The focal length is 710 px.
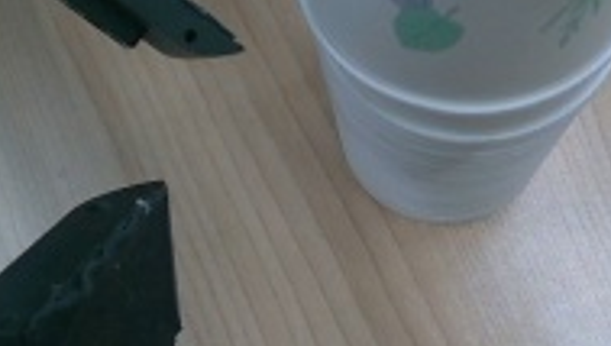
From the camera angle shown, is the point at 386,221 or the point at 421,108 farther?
the point at 386,221

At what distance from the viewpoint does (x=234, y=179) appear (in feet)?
0.842

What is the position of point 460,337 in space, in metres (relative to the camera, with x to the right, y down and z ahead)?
(0.052, 0.055, 0.231)

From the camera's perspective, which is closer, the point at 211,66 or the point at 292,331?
the point at 292,331

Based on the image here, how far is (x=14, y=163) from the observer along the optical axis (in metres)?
0.271

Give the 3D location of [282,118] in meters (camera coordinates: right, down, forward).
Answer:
(-0.007, -0.020, 0.260)

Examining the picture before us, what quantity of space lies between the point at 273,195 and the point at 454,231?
0.065 m

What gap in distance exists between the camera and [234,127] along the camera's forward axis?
0.261m

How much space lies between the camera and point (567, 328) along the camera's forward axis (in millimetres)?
226

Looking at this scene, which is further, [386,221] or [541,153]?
[386,221]

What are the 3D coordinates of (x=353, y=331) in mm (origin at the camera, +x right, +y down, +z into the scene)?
(17, 54, 237)

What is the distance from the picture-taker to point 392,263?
0.789ft

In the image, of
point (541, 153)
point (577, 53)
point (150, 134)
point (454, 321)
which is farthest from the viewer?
point (150, 134)

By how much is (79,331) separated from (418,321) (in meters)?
0.176

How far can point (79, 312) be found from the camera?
7.3 centimetres

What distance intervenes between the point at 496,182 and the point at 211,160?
110 millimetres

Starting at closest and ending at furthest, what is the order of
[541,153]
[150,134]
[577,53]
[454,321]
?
1. [577,53]
2. [541,153]
3. [454,321]
4. [150,134]

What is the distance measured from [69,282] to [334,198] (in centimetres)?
17.9

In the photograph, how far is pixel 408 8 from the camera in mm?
114

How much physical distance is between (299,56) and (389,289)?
0.092 m

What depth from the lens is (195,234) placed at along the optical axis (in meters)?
0.254

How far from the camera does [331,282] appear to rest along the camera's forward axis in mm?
242

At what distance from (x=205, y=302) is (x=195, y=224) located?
0.091ft
